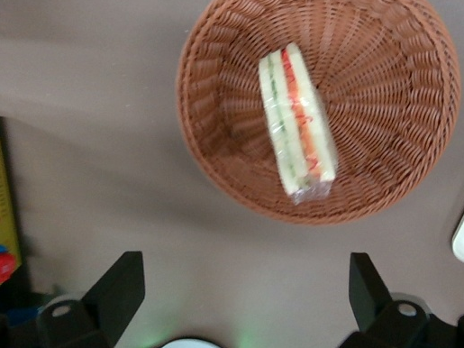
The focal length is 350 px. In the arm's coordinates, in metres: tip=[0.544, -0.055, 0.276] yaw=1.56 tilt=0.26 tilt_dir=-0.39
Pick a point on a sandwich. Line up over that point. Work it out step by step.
Sandwich: pixel (297, 125)
Going straight down, the gripper lands at: (280, 121)
Gap right in the image ≈ 0.017 m
Gap up in the image ≈ -0.002 m
Image right, in the arm's axes = (cos(yaw), sin(yaw)) = (cos(1.56), sin(1.56)) = (0.011, 1.000)
Image up, in the arm's axes = (-sin(yaw), cos(yaw)) = (-1.000, 0.011)
Move = gap right · image right + gap up · image up = 0.017 · (0.011, 1.000) + (-0.002) · (-1.000, 0.011) = (0.002, 0.017) m
Target = tip + move = (0.544, -0.055) + (0.002, 0.017) = (0.546, -0.038) m
Length of the move = √(0.002² + 0.017²) = 0.017 m
Lined up before moving (within 0.02 m)? 0.017 < 0.02, so yes
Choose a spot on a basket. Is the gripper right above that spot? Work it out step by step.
Basket: pixel (381, 24)
Going straight down, the gripper lands at: (280, 121)
Gap right in the image ≈ 0.101 m
Gap up in the image ≈ 0.083 m
Image right, in the arm's axes = (cos(yaw), sin(yaw)) = (cos(1.56), sin(1.56)) = (0.011, 1.000)
Image up, in the arm's axes = (-sin(yaw), cos(yaw)) = (-1.000, 0.011)
Move = gap right · image right + gap up · image up = 0.101 · (0.011, 1.000) + 0.083 · (-1.000, 0.011) = (-0.082, 0.102) m
Target = tip + move = (0.544, -0.055) + (-0.082, 0.102) = (0.462, 0.047) m
Length of the move = √((-0.082)² + 0.102²) = 0.131 m
Lined up (within 0.02 m)? 0.131 ≥ 0.02, so no
